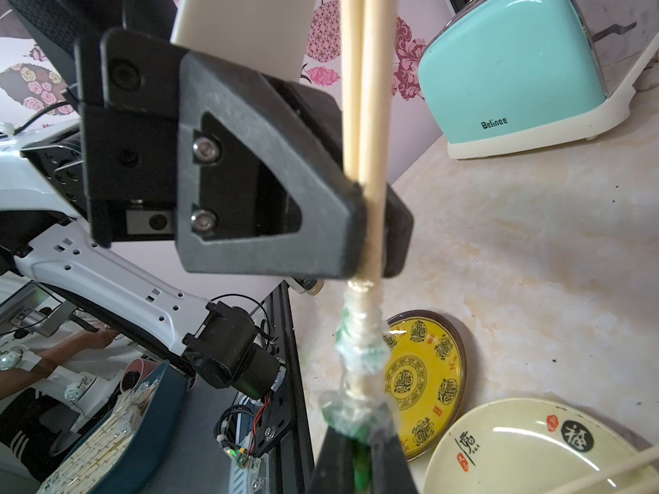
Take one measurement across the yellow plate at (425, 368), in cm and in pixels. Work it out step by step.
Real size ≈ 13.4 cm
Edge pixels: (425, 310), (425, 451)
Size in the image = 451 − 310 = 141 px
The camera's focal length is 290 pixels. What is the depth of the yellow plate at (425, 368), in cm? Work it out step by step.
Depth = focal length × real size ÷ size in the image = 290 × 13.4 ÷ 141 = 27.6 cm
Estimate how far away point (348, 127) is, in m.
0.060
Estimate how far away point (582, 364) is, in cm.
22.1
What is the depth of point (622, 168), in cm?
31.2
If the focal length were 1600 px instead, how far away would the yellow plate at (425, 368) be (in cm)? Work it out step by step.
Depth = focal length × real size ÷ size in the image = 1600 × 13.4 ÷ 141 = 152.1 cm
